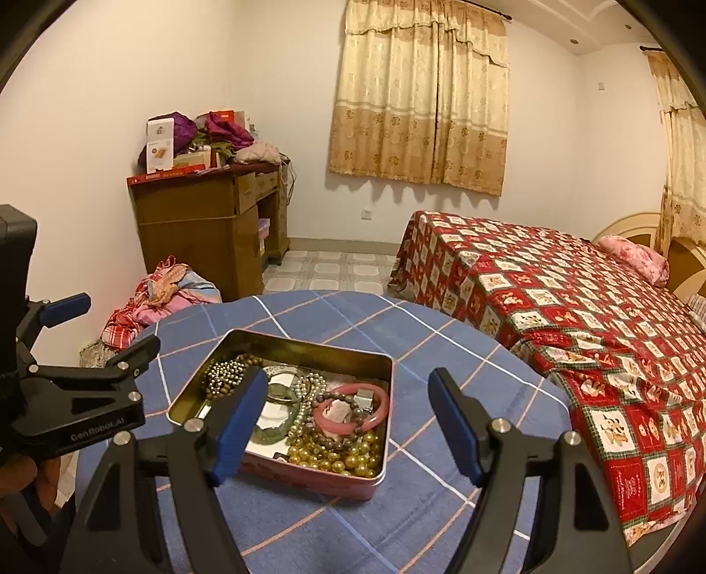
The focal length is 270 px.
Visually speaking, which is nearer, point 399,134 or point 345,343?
point 345,343

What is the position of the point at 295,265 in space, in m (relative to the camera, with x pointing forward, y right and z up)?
(2.104, -0.389, 0.283)

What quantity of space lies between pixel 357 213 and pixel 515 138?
168.9cm

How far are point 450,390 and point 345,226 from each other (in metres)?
2.326

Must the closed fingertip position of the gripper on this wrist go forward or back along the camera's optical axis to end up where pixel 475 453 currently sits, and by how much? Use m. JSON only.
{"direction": "back", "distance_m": 0.062}

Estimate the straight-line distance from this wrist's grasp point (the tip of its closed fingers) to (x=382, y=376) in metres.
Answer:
0.196

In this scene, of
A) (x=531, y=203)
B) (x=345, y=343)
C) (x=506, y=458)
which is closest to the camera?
(x=506, y=458)

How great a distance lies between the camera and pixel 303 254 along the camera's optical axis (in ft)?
7.601

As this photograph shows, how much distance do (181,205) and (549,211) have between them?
3.082m

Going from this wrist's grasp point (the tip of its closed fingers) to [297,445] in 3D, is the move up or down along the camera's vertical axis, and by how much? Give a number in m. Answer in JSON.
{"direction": "down", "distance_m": 0.102}

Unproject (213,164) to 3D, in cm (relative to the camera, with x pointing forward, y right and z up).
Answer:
(105.6, -62.2, 64.7)

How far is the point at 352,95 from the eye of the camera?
167.7 cm

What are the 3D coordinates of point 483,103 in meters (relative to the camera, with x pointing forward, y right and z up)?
(1.609, 1.179, 1.669)

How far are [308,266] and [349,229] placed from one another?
541mm

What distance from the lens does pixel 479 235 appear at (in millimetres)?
1017

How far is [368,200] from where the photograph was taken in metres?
2.189

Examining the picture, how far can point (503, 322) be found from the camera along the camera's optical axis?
0.518m

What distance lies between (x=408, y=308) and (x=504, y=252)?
622mm

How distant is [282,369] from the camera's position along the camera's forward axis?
0.320m

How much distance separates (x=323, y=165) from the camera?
6.672 feet

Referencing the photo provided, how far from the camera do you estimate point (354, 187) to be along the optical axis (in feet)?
7.005

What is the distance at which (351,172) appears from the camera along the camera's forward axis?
199.9 cm

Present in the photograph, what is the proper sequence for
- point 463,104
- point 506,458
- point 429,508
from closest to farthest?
point 506,458 < point 429,508 < point 463,104

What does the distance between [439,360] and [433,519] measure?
21.7 cm

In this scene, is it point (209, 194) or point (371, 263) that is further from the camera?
point (371, 263)

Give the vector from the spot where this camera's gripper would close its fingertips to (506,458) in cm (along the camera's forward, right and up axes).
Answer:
(-7.1, 4.6, -1.0)

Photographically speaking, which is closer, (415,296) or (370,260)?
(415,296)
